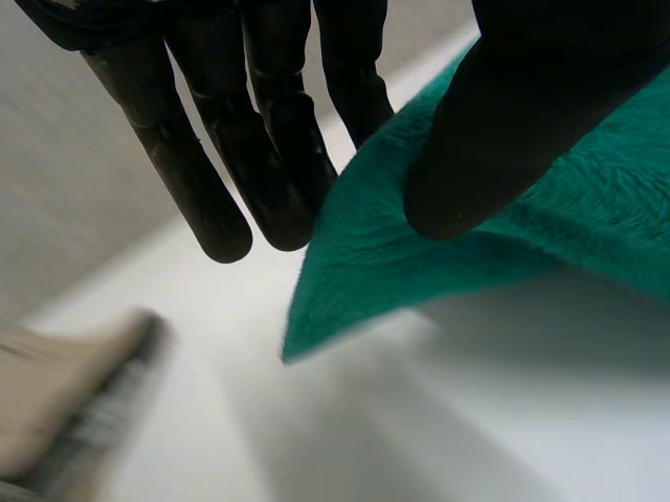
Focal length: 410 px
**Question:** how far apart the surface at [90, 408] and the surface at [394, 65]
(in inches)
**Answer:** 27.5 in.

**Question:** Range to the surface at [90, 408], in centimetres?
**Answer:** 29.4 cm.

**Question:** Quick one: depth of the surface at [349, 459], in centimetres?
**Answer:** 19.9 cm.

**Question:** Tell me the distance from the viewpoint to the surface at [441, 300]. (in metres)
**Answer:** 0.254 m.

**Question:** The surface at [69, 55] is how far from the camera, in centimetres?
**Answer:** 50.2 cm.

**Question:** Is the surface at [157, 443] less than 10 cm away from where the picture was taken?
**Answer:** No.

